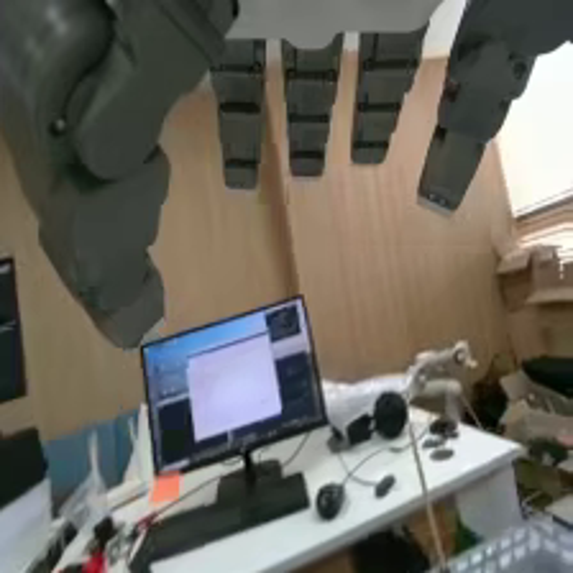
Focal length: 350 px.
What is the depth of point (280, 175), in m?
2.864
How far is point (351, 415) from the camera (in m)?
1.190
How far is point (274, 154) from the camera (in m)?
2.883
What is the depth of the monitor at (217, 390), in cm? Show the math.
True span ≈ 51.7 cm
Edges: (150, 410), (315, 363)
Span in the image = √((315 - 150)² + (410 - 363)²) = 172 px
Depth = focal length · true span / span in the image = 350 · 51.7 / 172 = 105.2 cm
